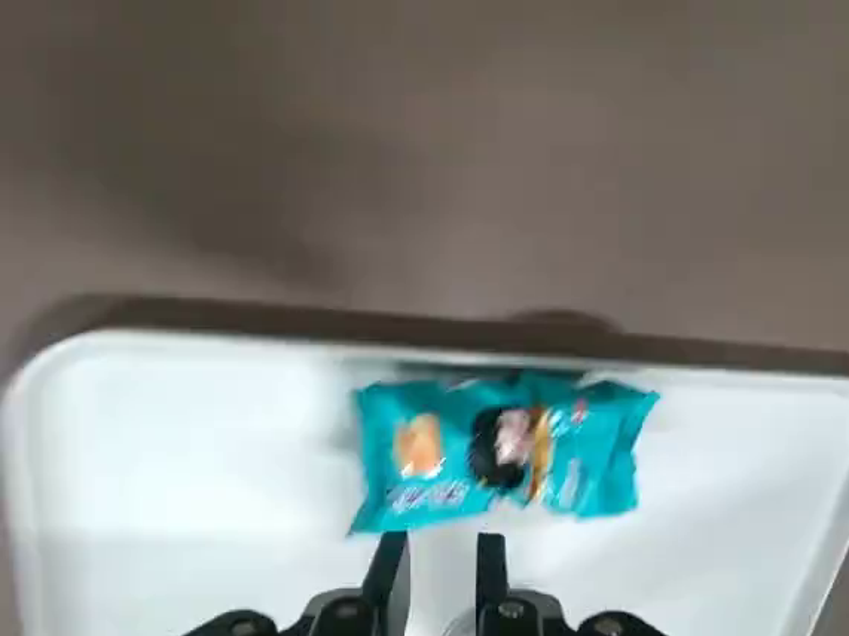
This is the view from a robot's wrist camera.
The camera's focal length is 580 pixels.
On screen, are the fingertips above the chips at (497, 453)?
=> No.
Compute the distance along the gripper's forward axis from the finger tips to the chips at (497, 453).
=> The chips at (497, 453): 5.5 cm.
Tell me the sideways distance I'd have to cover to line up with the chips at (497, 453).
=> Best guess: 1.5 cm right.
